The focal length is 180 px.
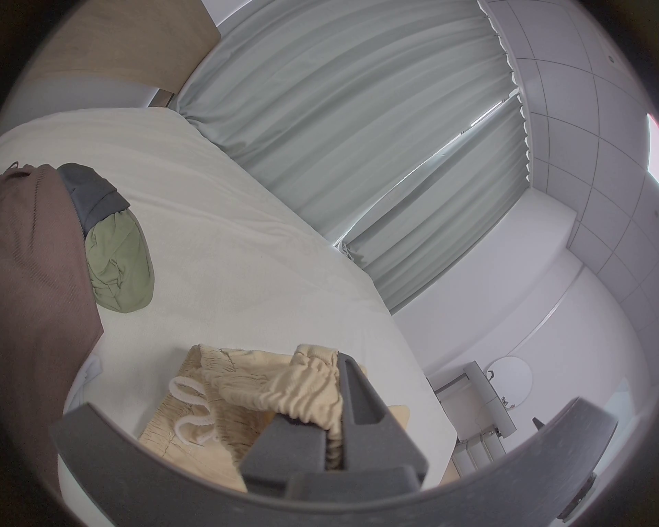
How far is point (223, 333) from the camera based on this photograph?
0.790 ft

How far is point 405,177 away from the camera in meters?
1.172

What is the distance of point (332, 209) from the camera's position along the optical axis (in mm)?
1223

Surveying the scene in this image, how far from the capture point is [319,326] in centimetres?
46.7

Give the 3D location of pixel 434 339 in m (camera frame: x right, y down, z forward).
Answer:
(1.246, 0.898, 1.829)

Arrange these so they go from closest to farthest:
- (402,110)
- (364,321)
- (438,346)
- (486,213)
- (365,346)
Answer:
(365,346) < (364,321) < (402,110) < (486,213) < (438,346)

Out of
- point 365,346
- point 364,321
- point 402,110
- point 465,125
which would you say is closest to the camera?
point 365,346

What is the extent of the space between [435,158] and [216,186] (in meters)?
1.433

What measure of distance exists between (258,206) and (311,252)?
31.1cm

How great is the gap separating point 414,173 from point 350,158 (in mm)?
522

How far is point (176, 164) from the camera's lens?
0.380m

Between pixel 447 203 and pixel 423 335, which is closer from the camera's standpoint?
pixel 447 203

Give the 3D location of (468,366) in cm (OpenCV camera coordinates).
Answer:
(163.6, 120.6, 157.7)

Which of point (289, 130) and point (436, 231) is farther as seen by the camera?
point (436, 231)

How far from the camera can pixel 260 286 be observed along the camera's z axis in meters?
0.390

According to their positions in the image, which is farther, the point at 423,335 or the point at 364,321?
the point at 423,335

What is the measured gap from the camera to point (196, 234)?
0.318m

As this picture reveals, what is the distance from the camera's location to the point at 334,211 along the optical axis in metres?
1.239

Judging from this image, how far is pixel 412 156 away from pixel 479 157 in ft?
2.455

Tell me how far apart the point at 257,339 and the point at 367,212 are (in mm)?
1216

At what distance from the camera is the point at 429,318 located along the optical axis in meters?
1.924

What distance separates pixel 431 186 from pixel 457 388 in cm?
230.2

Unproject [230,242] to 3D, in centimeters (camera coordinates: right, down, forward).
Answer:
(-24.2, -5.4, 39.9)
